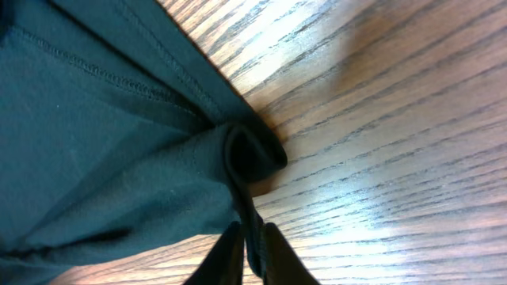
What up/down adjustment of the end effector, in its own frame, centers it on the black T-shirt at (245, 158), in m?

0.010 m up.

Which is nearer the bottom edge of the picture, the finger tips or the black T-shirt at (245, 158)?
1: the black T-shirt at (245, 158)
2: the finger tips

2

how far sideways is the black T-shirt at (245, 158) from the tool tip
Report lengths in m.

0.003 m left.

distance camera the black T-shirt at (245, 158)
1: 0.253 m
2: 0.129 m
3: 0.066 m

2

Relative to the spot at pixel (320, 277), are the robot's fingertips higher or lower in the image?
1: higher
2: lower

1

